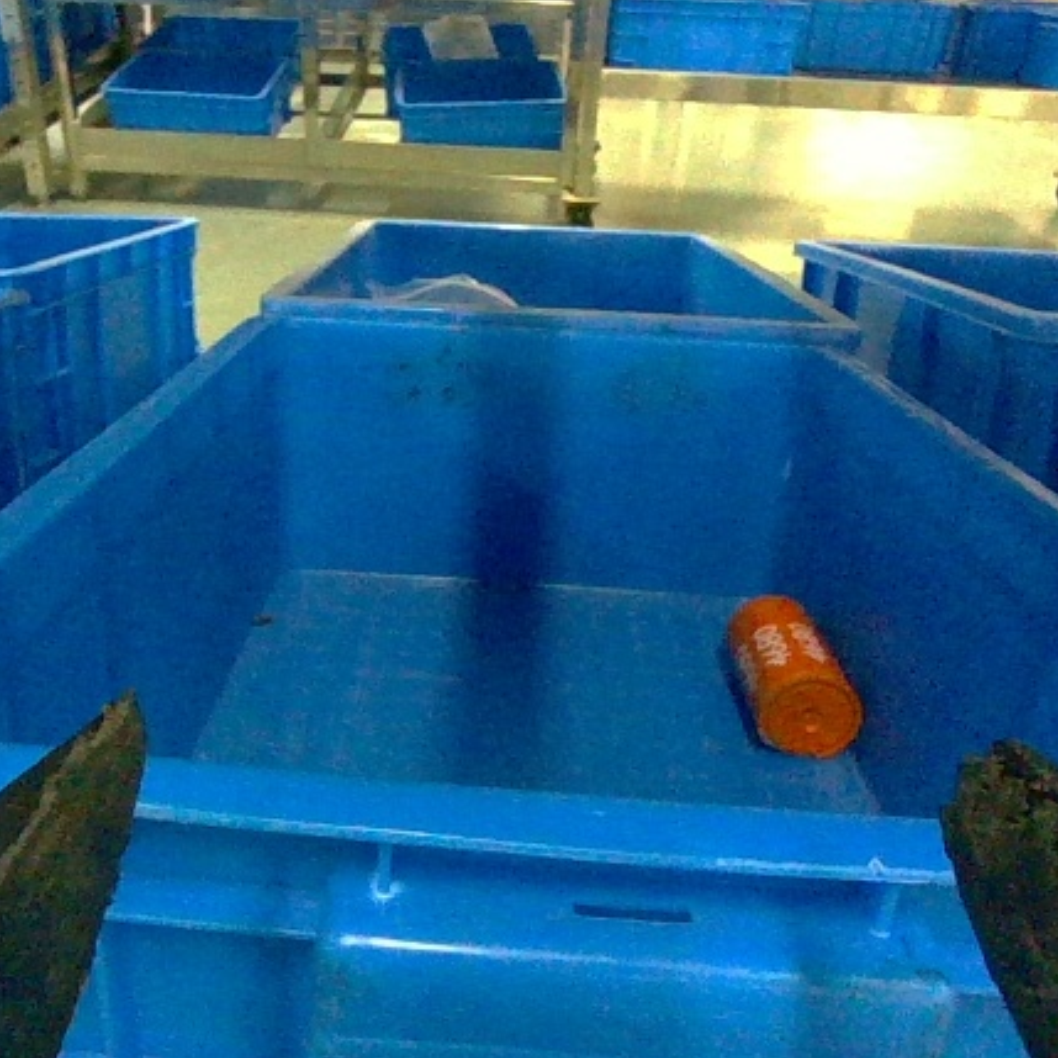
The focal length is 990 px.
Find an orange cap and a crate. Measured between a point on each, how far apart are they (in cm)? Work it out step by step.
Orange cap: pixel (802, 704), depth ≈ 44.6 cm
Crate: pixel (985, 334), depth ≈ 62.9 cm
Difference across the image ≈ 27.4 cm
Depth difference = 62.9 − 44.6 = 18.3 cm
Straight-line distance = √(difference across the image² + depth difference²) = √(27.4² + 18.3²) = 32.9 cm
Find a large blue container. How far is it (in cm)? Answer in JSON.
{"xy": [408, 570], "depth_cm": 60.0}
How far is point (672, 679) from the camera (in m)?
0.52
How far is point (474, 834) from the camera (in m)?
0.16
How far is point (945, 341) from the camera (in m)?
0.69
